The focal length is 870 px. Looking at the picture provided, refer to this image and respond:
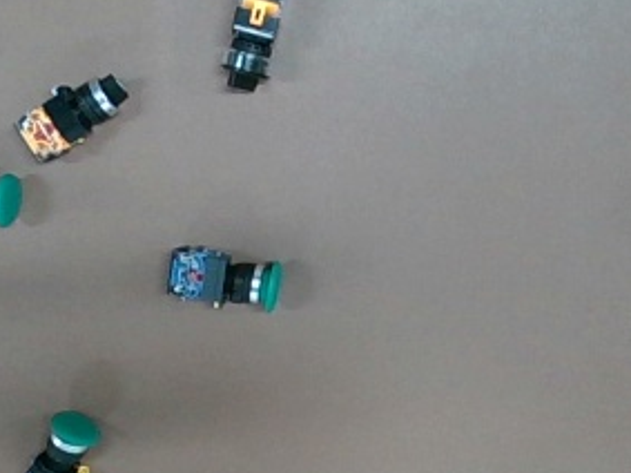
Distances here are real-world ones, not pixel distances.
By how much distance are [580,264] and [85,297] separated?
0.369 meters

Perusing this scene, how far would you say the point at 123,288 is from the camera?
64.4 cm

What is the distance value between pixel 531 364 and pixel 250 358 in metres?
0.213

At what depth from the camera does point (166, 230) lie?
63.7cm

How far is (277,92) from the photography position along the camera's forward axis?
0.621 metres

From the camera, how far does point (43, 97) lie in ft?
2.046

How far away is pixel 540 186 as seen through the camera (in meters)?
0.628

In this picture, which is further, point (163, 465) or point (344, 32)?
point (163, 465)

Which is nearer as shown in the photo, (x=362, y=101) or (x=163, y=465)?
(x=362, y=101)

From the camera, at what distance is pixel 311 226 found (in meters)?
0.635

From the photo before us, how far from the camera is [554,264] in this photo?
63.7 cm

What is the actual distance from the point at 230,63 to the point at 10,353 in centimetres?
27.8

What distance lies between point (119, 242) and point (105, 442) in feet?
0.523

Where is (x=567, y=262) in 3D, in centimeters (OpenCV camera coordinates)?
(18.5, 1.9, 63.6)

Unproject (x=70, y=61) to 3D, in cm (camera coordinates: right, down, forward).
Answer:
(-17.4, -12.4, 62.0)

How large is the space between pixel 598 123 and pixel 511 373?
0.193 meters

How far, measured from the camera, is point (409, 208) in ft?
2.074

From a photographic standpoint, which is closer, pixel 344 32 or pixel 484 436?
pixel 344 32

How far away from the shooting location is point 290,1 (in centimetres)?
61.1

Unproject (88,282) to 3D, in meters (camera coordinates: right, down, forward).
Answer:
(-0.170, 0.035, 0.643)

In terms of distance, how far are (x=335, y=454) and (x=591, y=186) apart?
0.910 ft
